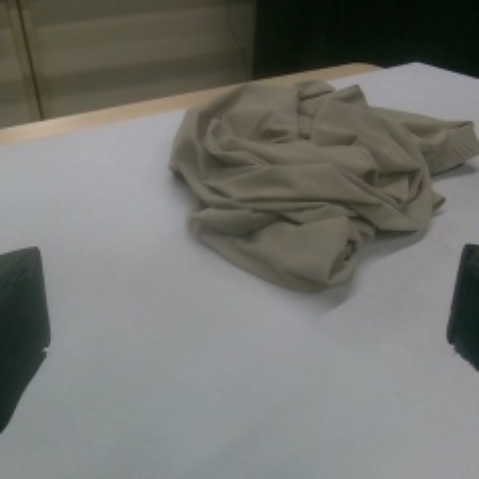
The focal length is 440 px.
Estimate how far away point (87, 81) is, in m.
1.56
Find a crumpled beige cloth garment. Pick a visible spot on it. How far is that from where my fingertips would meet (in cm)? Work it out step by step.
Where the fingertips would meet: pixel (241, 265), depth: about 11.4 cm
Crumpled beige cloth garment: pixel (316, 180), depth: about 26.0 cm
Forward = object depth - fingertip depth = 26.0 - 11.4 = 14.6 cm
Right of the fingertips: about 5.7 cm
Down from the fingertips: about -4.1 cm
Distance = sqrt(forward^2 + right^2 + down^2) = sqrt(14.6^2 + 5.7^2 + (-4.1)^2) = 16.2 cm
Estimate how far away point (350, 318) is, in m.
0.23
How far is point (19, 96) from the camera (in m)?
1.44
